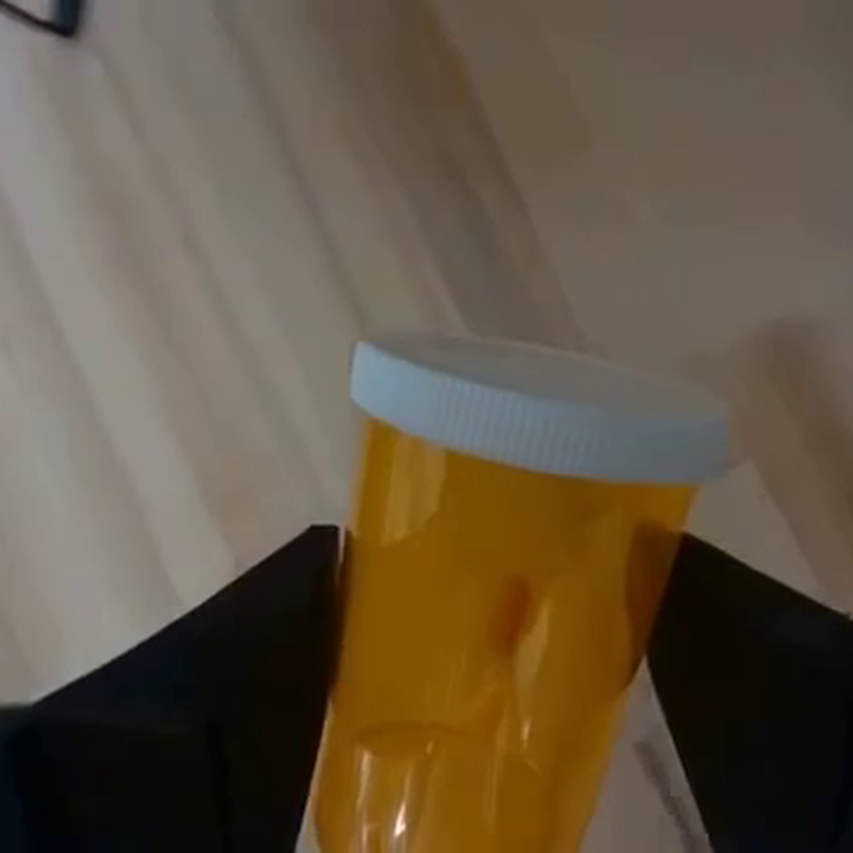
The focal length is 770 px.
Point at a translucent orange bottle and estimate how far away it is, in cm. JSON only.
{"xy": [543, 451], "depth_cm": 7.6}
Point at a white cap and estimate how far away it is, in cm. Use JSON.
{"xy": [531, 406], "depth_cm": 7.5}
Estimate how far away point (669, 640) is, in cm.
9.3
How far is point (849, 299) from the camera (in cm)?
16.2
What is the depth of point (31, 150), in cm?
23.3
